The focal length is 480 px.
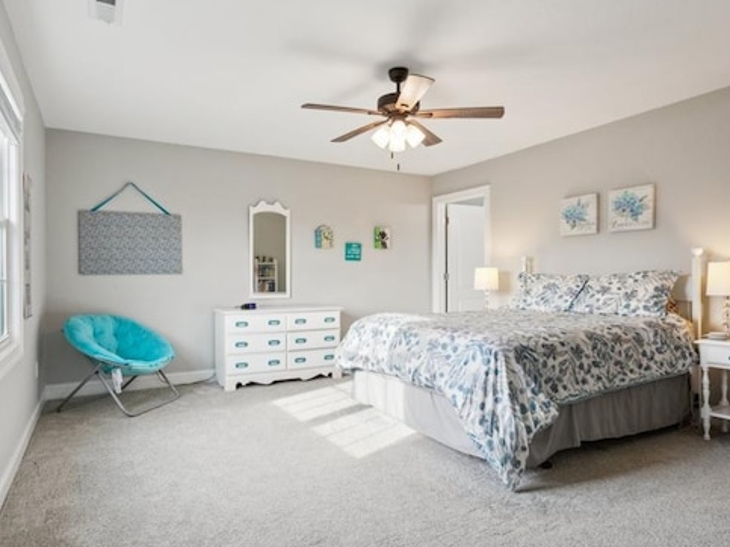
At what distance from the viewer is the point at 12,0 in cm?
229

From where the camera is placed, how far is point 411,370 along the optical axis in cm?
322

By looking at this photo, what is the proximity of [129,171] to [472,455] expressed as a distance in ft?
13.0

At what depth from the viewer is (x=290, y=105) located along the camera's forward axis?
378 centimetres

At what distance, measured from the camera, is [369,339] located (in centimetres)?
376

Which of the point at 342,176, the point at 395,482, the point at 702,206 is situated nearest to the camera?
the point at 395,482

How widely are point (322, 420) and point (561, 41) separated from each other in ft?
9.71

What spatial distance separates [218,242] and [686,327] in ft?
13.7

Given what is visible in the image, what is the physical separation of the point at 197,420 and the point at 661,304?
11.8 ft

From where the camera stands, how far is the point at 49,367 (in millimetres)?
4165

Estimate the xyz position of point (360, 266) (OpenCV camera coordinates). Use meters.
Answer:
(-0.07, -0.08, 5.96)

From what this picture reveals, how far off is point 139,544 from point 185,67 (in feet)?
8.91

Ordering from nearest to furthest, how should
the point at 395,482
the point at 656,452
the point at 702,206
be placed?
the point at 395,482, the point at 656,452, the point at 702,206

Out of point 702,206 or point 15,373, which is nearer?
point 15,373

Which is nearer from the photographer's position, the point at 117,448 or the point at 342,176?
the point at 117,448

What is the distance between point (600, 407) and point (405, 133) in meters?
2.15

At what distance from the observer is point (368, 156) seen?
17.8 ft

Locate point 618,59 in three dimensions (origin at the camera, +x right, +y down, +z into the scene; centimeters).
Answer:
(159, -134, 314)

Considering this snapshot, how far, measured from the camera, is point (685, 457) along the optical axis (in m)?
3.05

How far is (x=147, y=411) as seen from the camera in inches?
151

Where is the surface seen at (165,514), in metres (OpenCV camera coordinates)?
(-0.93, 1.12, 2.20)

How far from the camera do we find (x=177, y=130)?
4386 mm

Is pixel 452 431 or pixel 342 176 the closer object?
pixel 452 431
